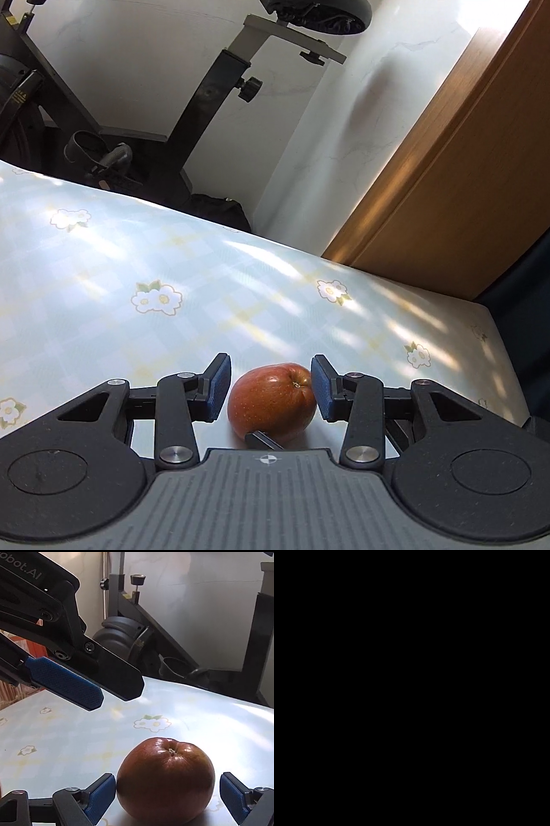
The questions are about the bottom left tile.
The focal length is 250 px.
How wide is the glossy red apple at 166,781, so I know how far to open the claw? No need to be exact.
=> I'd say 6 centimetres.
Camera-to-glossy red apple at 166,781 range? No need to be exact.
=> Roughly 14 centimetres from the viewpoint.
